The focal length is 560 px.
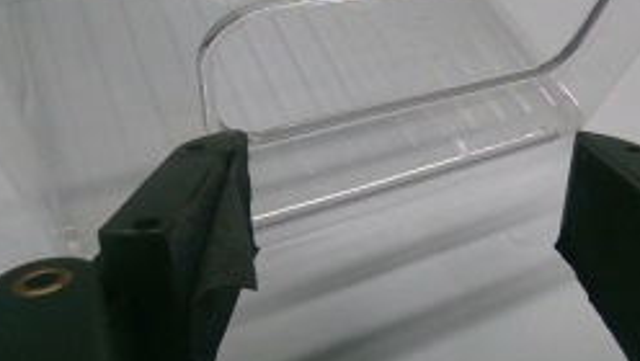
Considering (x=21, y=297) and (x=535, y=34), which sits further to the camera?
(x=535, y=34)

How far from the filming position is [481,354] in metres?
0.128

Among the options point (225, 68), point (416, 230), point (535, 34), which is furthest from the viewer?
point (535, 34)

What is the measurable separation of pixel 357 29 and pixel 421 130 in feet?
0.144

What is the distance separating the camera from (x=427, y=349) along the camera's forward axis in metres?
0.128

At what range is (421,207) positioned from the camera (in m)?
0.150

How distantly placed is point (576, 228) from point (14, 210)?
12.5cm

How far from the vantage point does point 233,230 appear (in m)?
0.090

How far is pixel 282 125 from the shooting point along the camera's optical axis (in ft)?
0.523

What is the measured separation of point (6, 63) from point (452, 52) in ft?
0.458

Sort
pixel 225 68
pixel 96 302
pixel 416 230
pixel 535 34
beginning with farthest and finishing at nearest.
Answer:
pixel 535 34 > pixel 225 68 > pixel 416 230 > pixel 96 302

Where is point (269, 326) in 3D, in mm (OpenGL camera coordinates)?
(-11, -33, -128)

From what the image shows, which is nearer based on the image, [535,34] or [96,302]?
[96,302]

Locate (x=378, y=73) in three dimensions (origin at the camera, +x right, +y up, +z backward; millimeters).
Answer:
(19, 33, -175)

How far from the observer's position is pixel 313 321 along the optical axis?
0.130m

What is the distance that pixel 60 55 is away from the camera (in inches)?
3.15

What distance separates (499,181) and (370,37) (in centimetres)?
6.4

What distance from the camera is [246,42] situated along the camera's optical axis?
6.93 inches

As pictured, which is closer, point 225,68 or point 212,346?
point 212,346

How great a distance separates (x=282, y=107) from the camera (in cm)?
16.3

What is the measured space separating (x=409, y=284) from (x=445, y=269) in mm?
11

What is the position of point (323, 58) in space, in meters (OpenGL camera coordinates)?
(0.002, 0.038, -0.176)

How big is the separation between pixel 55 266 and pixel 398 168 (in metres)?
0.098
